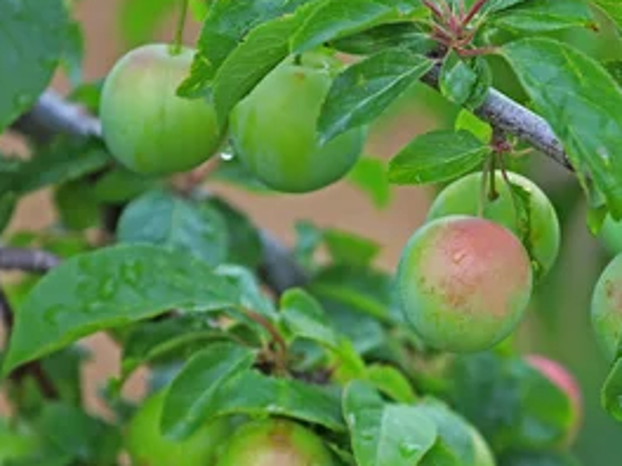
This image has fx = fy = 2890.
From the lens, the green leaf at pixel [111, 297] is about 70 cm away.
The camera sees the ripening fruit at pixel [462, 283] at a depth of 64 cm.
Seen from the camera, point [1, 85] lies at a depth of 73 cm.
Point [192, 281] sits 71 cm from the camera.
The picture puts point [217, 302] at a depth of 70 cm.
